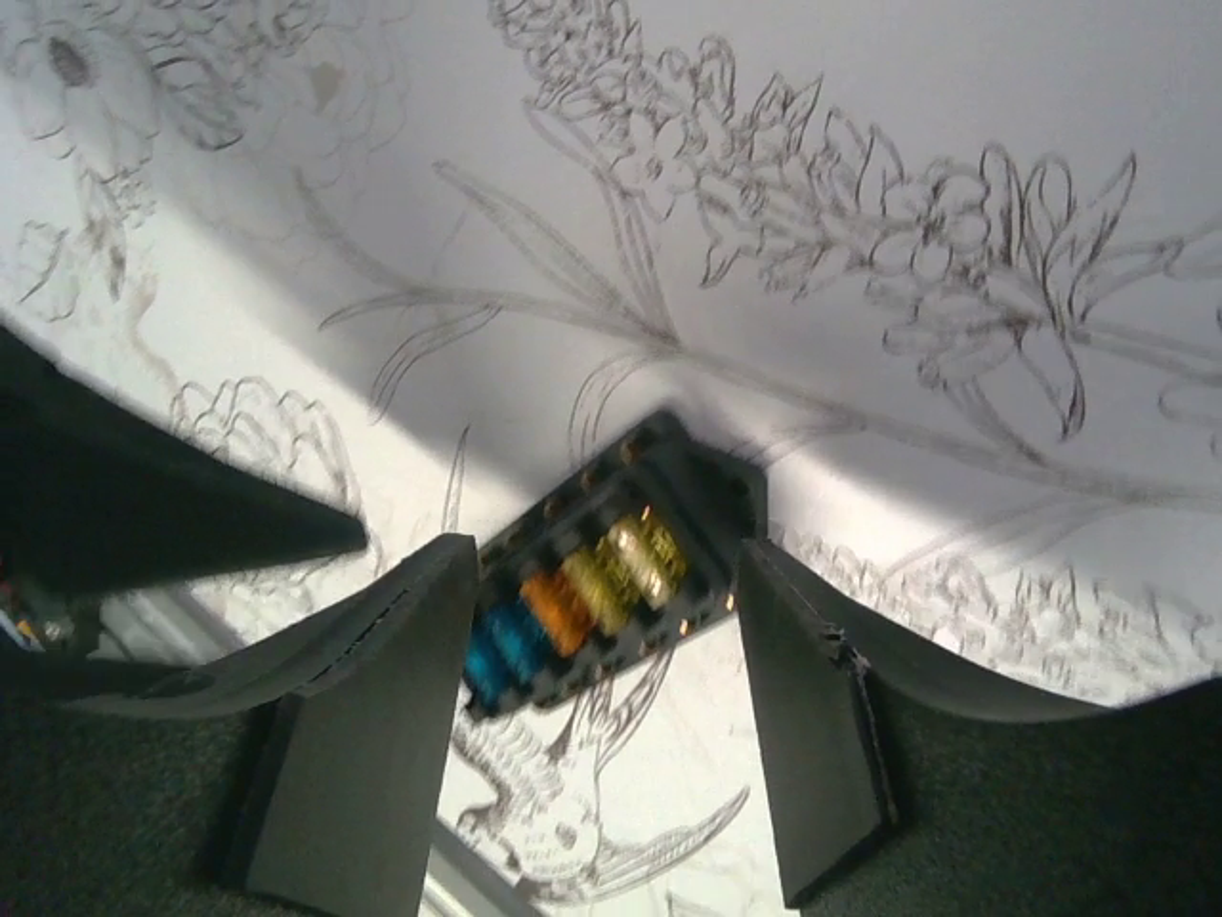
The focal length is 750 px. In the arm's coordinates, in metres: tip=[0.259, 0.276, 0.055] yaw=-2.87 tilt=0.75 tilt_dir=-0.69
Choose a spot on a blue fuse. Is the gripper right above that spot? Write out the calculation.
Blue fuse: pixel (520, 635)
Where the gripper would land: (629, 525)
Gap right in the image ≈ -0.029 m
Gap up in the image ≈ -0.033 m
Image right, in the arm's axes = (cos(yaw), sin(yaw)) = (cos(-2.87), sin(-2.87)) = (-0.963, -0.268)
Image up, in the arm's axes = (-sin(yaw), cos(yaw)) = (0.268, -0.963)
Move = gap right × image right + gap up × image up = -0.029 × (-0.963, -0.268) + (-0.033) × (0.268, -0.963) = (0.019, 0.040) m
New position = tip + move = (0.259, 0.276) + (0.019, 0.040) = (0.278, 0.316) m
Length of the move = √(0.019² + 0.040²) = 0.044 m
Lined up (within 0.02 m)? 0.044 ≥ 0.02, so no
